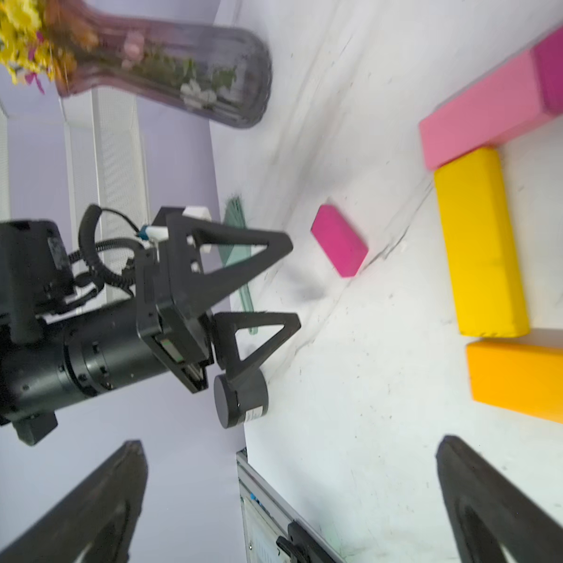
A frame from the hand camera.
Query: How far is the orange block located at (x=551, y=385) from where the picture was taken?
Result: Close to 5.6 in.
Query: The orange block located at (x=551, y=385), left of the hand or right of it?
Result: Right.
